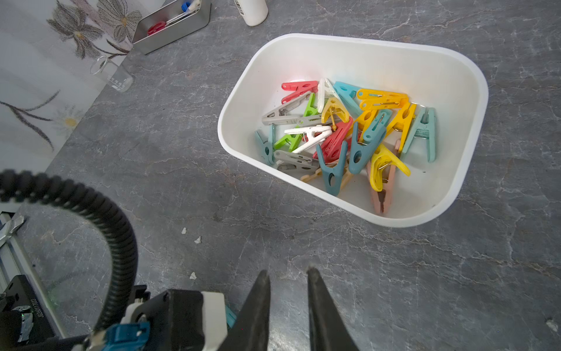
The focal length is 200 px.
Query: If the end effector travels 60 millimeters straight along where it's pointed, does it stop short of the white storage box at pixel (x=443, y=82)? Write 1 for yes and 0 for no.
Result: 1
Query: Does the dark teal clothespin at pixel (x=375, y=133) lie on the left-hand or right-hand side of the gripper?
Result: right
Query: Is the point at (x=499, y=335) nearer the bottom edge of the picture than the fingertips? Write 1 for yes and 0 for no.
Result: 1
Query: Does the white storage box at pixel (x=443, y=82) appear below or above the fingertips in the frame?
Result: above
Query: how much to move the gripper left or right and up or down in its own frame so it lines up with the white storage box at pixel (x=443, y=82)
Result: right: 15.4 centimeters, up: 7.3 centimeters
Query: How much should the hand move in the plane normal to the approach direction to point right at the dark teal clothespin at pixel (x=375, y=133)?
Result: right: 9.5 centimeters, up: 2.6 centimeters
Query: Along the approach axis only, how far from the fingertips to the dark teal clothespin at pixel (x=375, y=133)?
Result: 14.4 centimeters
